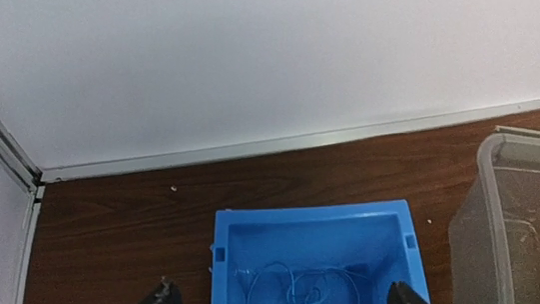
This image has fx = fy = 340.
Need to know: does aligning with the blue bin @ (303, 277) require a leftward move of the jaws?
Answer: No.
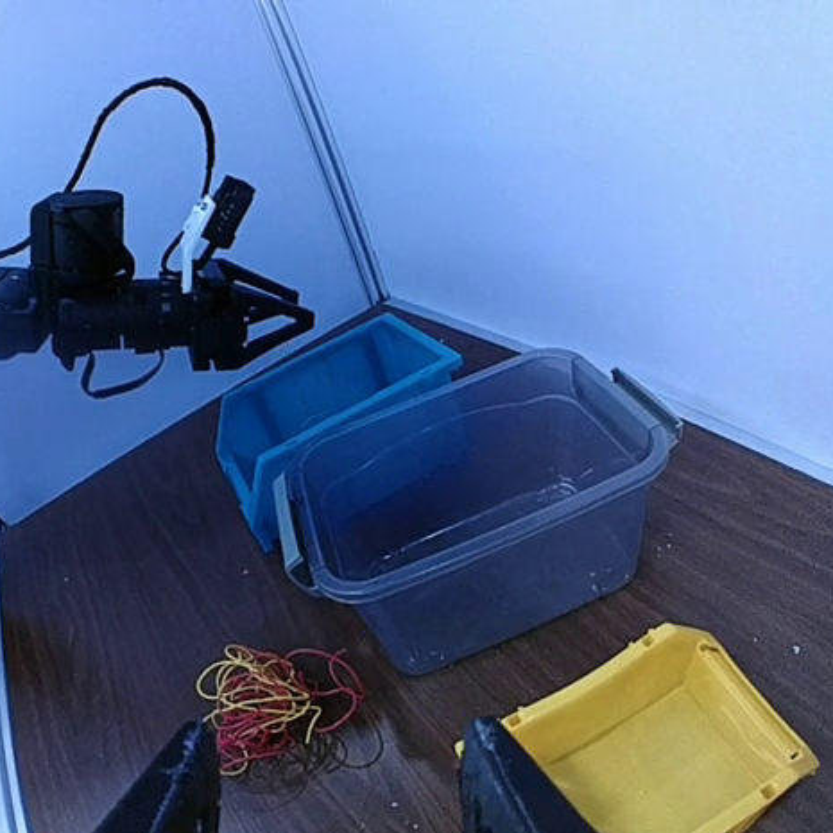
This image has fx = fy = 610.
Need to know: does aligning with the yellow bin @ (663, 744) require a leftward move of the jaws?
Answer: No.
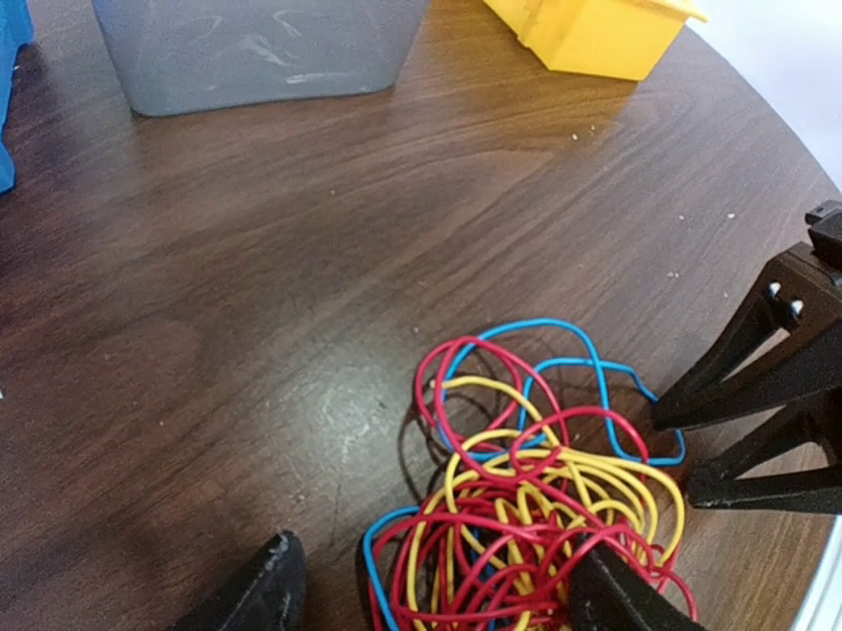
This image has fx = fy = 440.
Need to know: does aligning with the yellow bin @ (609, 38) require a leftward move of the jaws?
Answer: No.
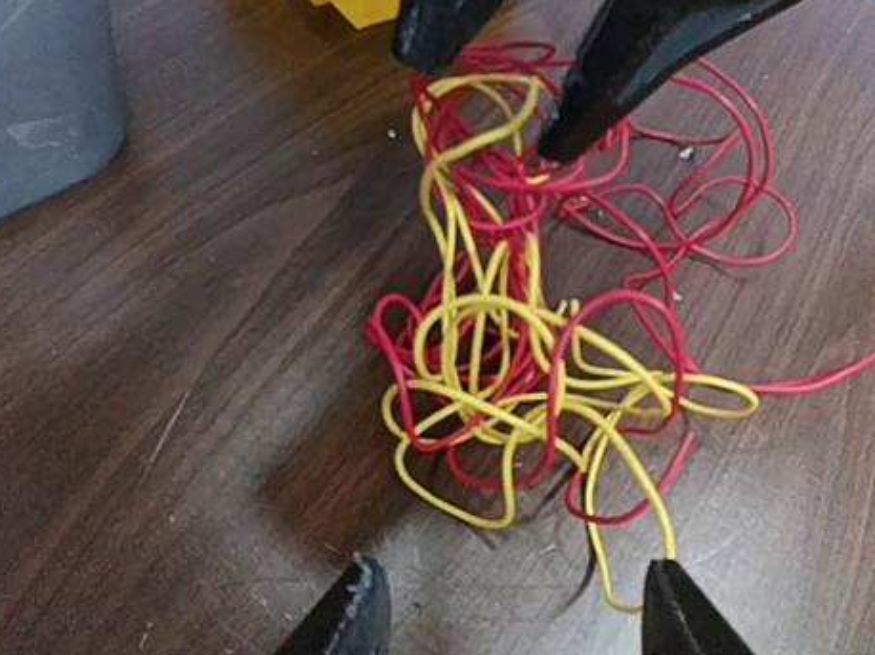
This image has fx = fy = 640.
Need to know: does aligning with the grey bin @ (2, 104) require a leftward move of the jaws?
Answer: Yes.
